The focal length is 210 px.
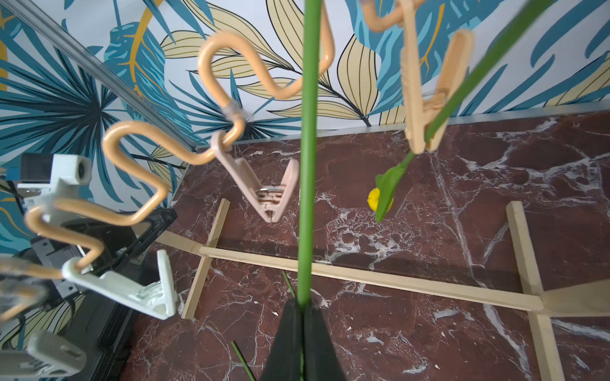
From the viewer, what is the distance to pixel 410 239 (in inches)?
15.15

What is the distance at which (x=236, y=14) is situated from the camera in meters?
0.409

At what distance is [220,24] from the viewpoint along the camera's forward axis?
0.432m

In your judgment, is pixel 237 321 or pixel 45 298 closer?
pixel 45 298

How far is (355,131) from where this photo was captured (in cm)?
55.3

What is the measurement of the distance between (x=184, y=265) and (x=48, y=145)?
42.3 centimetres

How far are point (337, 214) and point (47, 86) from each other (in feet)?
2.458

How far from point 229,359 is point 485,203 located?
536mm

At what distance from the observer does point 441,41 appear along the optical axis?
0.369 m

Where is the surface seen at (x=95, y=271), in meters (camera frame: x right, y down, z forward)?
(-0.200, 0.077, 0.209)

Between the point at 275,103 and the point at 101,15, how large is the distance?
1.349 feet

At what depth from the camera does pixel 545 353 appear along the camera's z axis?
255mm

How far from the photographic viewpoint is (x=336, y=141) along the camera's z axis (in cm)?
55.6

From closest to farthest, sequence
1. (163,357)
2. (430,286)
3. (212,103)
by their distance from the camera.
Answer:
1. (430,286)
2. (163,357)
3. (212,103)

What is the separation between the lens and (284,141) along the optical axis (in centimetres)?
63.3

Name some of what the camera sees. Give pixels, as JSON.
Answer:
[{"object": "clothes hanger", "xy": [280, 95]}]

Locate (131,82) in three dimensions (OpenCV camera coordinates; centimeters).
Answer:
(-49.2, -28.7, 62.6)

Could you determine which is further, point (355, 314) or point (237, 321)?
point (237, 321)
